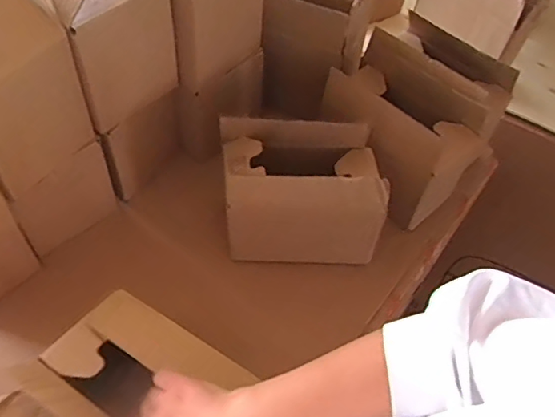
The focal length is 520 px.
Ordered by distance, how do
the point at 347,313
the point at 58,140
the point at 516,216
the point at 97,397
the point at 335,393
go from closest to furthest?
the point at 335,393
the point at 97,397
the point at 58,140
the point at 347,313
the point at 516,216

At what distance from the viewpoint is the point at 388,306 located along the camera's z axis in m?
0.716

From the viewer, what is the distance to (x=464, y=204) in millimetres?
823

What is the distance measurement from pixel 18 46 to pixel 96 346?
30.4 cm

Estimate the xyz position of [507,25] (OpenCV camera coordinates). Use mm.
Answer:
(372, -296, 857)

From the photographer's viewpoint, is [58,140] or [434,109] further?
[434,109]

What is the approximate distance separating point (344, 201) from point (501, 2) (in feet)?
1.597

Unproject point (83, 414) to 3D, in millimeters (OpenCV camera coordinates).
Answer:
(-170, 181, 446)

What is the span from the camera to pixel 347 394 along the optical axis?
418mm

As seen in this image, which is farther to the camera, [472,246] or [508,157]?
[472,246]

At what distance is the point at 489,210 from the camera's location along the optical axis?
109.8cm

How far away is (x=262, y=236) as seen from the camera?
0.680m

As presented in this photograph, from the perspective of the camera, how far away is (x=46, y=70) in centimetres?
52.7

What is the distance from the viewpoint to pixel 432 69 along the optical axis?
710 mm

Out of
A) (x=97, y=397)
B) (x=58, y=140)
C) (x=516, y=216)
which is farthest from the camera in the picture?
(x=516, y=216)

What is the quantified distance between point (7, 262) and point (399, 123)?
0.533 m

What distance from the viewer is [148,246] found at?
73.1 cm

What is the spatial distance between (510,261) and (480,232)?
92 mm

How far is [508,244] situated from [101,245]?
845mm

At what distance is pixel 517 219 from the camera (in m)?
1.083

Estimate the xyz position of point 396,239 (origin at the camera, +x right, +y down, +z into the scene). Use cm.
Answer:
(17.4, 4.5, 76.7)

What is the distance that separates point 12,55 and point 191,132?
0.312 meters
